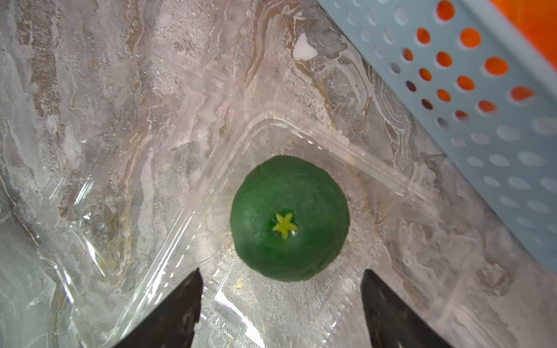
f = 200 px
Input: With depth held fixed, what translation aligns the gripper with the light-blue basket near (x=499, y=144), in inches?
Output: 4.4 inches to the right and 2.2 inches up.
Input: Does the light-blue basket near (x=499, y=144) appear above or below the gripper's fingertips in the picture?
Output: Above.
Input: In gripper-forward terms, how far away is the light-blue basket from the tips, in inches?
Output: 1.3 inches.
